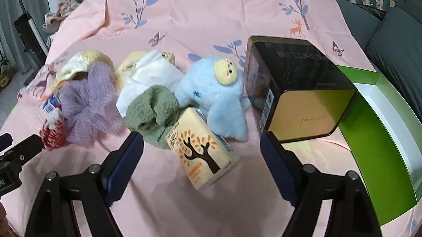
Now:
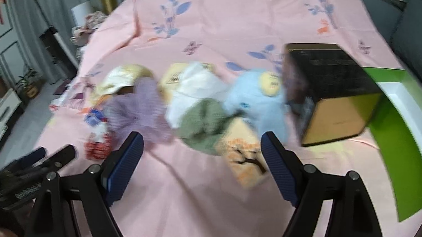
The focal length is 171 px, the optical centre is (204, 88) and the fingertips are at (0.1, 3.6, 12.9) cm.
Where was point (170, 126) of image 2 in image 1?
[121, 115]
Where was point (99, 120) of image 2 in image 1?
[53, 106]
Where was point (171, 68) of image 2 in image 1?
[130, 56]
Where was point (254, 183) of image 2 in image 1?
[206, 181]
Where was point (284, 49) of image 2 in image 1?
[250, 41]
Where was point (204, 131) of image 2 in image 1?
[155, 122]
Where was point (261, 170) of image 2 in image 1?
[212, 167]
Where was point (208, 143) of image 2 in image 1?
[158, 135]
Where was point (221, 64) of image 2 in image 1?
[183, 55]
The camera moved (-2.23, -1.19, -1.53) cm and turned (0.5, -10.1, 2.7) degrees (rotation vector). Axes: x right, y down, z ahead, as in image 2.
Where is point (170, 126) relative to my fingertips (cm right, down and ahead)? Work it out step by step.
Match in image 1: (121, 115)
Lens distortion: too large to triangulate
Depth ≈ 23.8 cm
Right of the camera ≈ -4.9 cm
Down from the camera ≈ 5.5 cm
From the fingertips = (right, down, depth) − fingertips = (-4.9, 5.5, 23.8) − (0.1, 3.6, 12.9) = (-5.0, 1.9, 10.9) cm
If I closed now, would that point be between the fingertips? no
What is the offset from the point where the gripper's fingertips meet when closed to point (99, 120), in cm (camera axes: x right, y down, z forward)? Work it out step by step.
Match in image 1: (53, 106)
Lens distortion: too large to triangulate
Depth ≈ 25.7 cm
Right of the camera ≈ -18.6 cm
Down from the camera ≈ 5.5 cm
From the fingertips = (right, down, depth) − fingertips = (-18.6, 5.5, 25.7) − (0.1, 3.6, 12.9) = (-18.7, 1.9, 12.8) cm
If I closed now, would that point be between the fingertips? no
